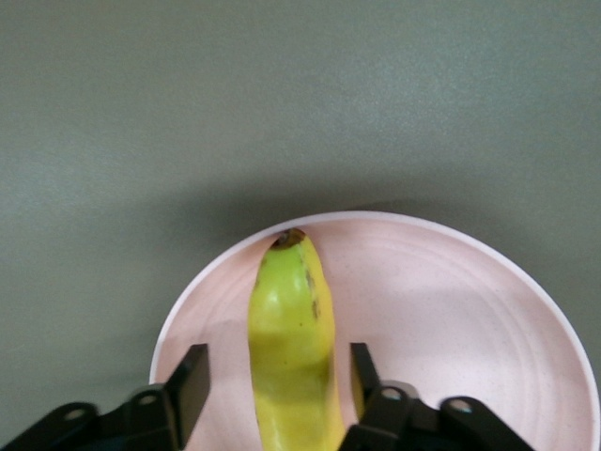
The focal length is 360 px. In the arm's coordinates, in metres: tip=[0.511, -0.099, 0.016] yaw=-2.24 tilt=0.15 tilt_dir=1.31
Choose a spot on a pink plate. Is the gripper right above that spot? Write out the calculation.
Pink plate: pixel (451, 310)
Where the gripper would land: (278, 359)
Offset right in the image ≈ 0.078 m
Offset up in the image ≈ 0.019 m
Image right, in the arm's axes = (cos(yaw), sin(yaw)) = (cos(-2.24), sin(-2.24)) = (-0.620, -0.784)
Image up, in the arm's axes = (-sin(yaw), cos(yaw)) = (0.784, -0.620)
Move = offset right × image right + offset up × image up = 0.078 × (-0.620, -0.784) + 0.019 × (0.784, -0.620) = (-0.033, -0.073) m
Goal = tip + move = (0.511, -0.099) + (-0.033, -0.073) = (0.478, -0.172) m
Distance to move = √((-0.033)² + (-0.073)²) = 0.080 m
Lined up (within 0.02 m)? 0.080 ≥ 0.02, so no
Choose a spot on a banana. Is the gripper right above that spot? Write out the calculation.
Banana: pixel (292, 352)
Where the gripper would land: (278, 359)
Offset right in the image ≈ 0.009 m
Offset up in the image ≈ 0.012 m
Image right, in the arm's axes = (cos(yaw), sin(yaw)) = (cos(-2.24), sin(-2.24)) = (-0.620, -0.784)
Image up, in the arm's axes = (-sin(yaw), cos(yaw)) = (0.784, -0.620)
Move = offset right × image right + offset up × image up = 0.009 × (-0.620, -0.784) + 0.012 × (0.784, -0.620) = (0.004, -0.014) m
Goal = tip + move = (0.511, -0.099) + (0.004, -0.014) = (0.515, -0.113) m
Distance to move = √(0.004² + (-0.014)²) = 0.015 m
Lined up (within 0.02 m)? 0.015 < 0.02, so yes
